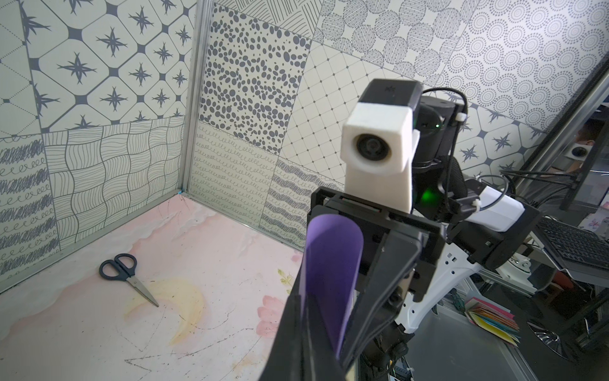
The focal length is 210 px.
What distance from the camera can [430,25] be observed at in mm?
542

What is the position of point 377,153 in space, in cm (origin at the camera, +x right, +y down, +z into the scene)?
(4.3, -1.7, 11.9)

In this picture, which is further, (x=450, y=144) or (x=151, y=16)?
(x=151, y=16)

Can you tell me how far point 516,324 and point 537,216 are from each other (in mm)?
674

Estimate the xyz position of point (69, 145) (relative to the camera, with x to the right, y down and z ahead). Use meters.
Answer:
(-0.492, -0.080, 0.453)

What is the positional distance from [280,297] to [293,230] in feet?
0.922

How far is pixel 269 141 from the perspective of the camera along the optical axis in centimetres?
74.4

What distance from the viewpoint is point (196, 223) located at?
71.7 centimetres

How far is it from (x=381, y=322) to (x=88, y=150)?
26.30 inches

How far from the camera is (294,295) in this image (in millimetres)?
91

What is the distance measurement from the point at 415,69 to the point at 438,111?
0.504 meters

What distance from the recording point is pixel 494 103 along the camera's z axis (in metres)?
0.569

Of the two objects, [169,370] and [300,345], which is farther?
[169,370]

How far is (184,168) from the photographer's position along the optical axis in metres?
0.842

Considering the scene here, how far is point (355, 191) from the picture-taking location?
0.171 meters

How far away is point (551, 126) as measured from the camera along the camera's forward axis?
0.560m

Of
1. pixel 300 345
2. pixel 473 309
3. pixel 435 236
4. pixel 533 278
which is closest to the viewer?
pixel 300 345
